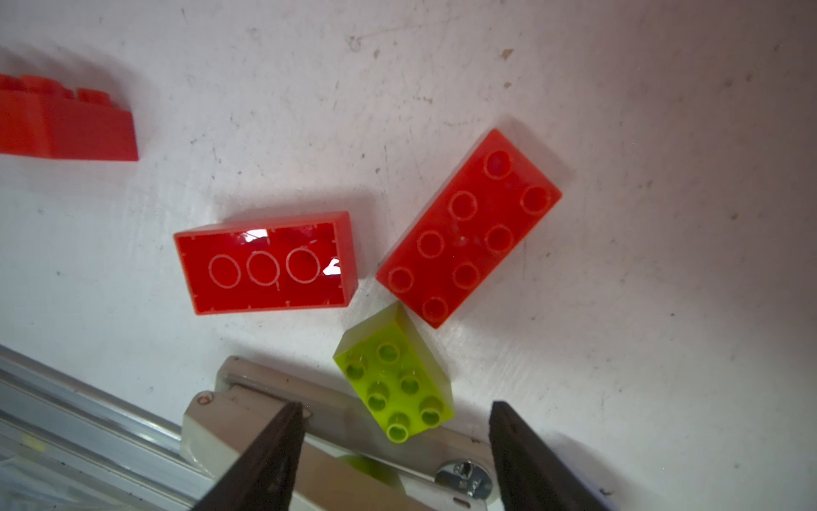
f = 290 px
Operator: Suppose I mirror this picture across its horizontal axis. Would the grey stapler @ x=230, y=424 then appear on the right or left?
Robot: Left
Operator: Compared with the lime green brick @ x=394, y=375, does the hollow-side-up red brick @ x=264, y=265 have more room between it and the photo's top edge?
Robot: No
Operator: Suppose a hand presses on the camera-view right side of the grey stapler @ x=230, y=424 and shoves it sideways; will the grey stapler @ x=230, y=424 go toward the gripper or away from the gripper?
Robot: Away from the gripper
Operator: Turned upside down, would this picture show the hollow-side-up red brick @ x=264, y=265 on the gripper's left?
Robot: No
